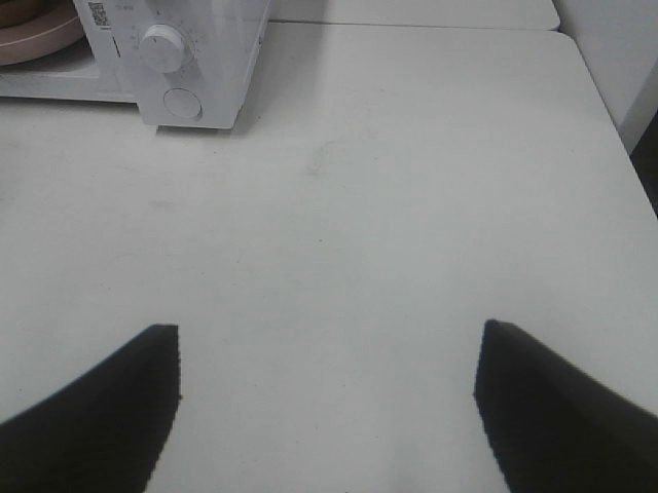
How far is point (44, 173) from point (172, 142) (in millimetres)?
122

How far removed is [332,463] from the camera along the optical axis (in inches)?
13.08

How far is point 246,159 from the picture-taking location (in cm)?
51.3

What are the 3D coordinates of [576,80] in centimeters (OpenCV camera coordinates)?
(28.6, -16.9, 59.9)

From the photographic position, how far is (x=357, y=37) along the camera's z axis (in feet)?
2.148

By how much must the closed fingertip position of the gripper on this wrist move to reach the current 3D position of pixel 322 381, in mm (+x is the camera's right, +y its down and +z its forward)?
(-5, 79, 246)

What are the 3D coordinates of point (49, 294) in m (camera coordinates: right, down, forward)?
(-0.223, 0.054, 0.415)

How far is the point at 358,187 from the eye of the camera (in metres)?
0.488

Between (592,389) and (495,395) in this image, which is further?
(495,395)

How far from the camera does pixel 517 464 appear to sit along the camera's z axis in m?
0.101

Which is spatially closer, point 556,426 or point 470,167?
point 556,426

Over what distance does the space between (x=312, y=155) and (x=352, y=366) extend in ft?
0.744

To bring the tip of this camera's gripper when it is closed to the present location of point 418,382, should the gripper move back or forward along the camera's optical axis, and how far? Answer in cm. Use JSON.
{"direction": "forward", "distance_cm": 24.6}

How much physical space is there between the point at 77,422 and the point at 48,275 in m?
0.400

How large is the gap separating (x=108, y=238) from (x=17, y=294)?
0.080 meters

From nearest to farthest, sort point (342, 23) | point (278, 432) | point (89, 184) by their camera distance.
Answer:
1. point (278, 432)
2. point (89, 184)
3. point (342, 23)

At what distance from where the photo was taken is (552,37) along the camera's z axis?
0.658 m

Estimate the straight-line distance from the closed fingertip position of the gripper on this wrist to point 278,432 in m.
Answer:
0.250

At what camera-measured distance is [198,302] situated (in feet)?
1.339

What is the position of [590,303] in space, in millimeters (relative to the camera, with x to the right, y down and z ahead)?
(207, 60, 409)

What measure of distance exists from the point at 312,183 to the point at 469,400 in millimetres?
238

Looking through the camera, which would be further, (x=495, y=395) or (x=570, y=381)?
(x=495, y=395)

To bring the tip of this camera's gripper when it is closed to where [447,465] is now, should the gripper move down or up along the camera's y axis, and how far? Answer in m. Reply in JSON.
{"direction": "down", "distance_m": 0.122}

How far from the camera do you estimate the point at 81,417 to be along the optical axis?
0.078 metres

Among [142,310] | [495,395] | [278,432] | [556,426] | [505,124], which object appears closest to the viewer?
[556,426]

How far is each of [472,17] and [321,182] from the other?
1.188 ft

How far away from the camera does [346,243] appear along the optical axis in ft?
1.460
